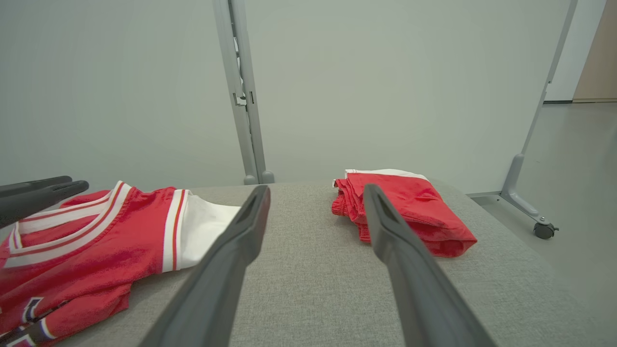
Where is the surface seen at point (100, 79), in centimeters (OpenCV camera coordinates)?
(-55.4, -25.5, 61.3)

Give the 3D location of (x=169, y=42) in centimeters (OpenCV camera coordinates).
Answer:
(-35.2, -33.8, 59.1)

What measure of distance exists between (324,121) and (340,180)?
409 millimetres

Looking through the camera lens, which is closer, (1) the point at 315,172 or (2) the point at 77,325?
(2) the point at 77,325

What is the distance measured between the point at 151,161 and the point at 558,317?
0.902 metres

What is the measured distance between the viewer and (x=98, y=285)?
206 millimetres

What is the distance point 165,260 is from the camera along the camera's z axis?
23.6 centimetres

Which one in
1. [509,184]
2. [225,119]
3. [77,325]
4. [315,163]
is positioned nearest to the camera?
[77,325]

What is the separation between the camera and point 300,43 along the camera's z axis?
2.058 ft

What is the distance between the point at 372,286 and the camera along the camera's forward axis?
241mm

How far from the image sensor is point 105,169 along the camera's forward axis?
2.369 ft

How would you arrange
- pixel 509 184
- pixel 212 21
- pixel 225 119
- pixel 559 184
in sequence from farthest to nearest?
pixel 559 184 > pixel 509 184 > pixel 225 119 > pixel 212 21

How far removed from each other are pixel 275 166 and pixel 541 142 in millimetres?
1922

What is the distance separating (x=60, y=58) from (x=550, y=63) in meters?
1.419

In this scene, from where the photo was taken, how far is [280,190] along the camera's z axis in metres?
0.430

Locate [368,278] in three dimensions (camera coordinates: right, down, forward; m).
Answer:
(0.065, 0.111, 0.249)

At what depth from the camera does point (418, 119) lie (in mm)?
746

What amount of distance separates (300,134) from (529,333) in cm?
63.9

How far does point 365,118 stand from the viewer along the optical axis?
0.730 meters

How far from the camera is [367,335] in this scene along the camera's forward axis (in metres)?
0.201

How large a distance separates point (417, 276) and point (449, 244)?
0.816 feet

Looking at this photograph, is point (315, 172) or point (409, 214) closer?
point (409, 214)

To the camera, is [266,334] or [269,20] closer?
[266,334]
